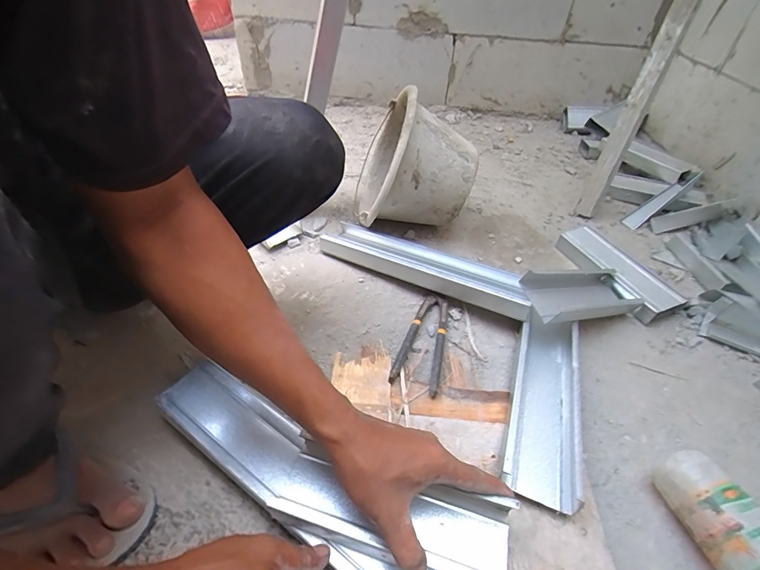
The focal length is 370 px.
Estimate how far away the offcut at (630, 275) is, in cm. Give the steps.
Opposite edges: (564, 232), (670, 312)
Physical size: about 24.3 cm
Apparent size = sqrt((670 - 564)^2 + (312 - 232)^2) = 133 px
Distance = focal length * physical size / apparent size = 370 * 24.3 / 133 = 67.6 cm
